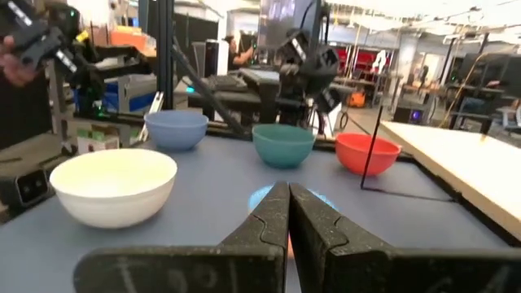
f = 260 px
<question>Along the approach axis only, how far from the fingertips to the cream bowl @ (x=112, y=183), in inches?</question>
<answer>11.0 in.</answer>
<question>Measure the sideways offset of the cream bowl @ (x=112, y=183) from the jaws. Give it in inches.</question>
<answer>Left 10.1 in.</answer>
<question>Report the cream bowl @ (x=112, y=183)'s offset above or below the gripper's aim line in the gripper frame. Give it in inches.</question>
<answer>Down 5.8 in.</answer>
